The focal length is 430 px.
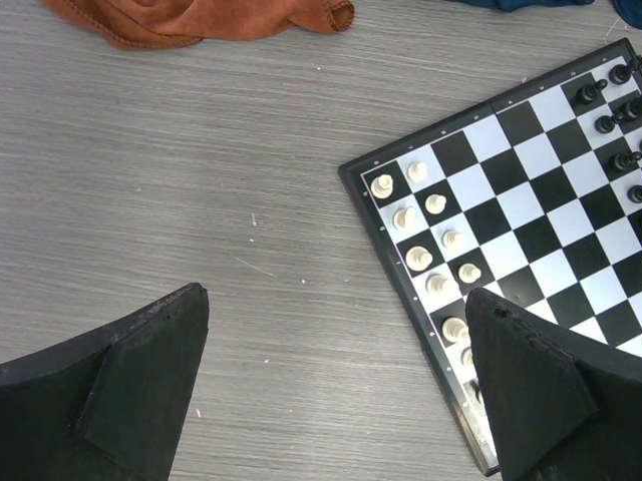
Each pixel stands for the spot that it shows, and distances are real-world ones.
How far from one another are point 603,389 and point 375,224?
29.0 cm

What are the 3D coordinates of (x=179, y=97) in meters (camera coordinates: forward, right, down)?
(0.381, -0.122, -0.123)

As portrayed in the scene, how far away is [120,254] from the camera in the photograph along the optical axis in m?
0.371

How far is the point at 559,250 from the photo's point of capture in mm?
353

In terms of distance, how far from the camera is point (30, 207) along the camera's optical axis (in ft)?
1.227

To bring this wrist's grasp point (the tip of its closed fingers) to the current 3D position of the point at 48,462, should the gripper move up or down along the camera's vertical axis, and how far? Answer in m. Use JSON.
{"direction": "down", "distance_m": 0.017}

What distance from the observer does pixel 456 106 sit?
379mm

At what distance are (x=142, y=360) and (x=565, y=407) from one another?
9.1 centimetres

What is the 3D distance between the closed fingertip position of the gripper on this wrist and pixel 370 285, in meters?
0.223

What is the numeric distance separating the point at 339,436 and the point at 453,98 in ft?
1.010

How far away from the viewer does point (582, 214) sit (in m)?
0.355

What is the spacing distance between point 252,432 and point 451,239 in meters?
0.228

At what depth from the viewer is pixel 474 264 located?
35.2 cm

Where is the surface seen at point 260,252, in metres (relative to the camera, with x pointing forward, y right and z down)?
(0.371, -0.051, 0.010)

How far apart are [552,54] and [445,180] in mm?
162

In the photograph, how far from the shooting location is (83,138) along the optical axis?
1.240 feet

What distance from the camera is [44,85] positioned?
0.382 metres

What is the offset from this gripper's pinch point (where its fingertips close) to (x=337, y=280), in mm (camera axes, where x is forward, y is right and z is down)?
(219, 9, 15)

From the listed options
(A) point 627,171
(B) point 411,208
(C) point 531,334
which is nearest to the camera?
(C) point 531,334

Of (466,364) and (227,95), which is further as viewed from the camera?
(227,95)

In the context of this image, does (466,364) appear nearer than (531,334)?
No

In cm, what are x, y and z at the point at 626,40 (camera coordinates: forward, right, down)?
(36.8, 27.1, -17.7)

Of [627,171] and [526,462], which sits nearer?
[526,462]

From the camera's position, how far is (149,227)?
372 millimetres

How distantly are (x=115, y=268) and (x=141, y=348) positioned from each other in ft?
0.977

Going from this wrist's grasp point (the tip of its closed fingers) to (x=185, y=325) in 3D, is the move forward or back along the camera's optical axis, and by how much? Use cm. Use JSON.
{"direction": "back", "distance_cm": 2.0}

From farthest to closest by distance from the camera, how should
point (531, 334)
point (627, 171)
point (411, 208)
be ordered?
point (627, 171), point (411, 208), point (531, 334)
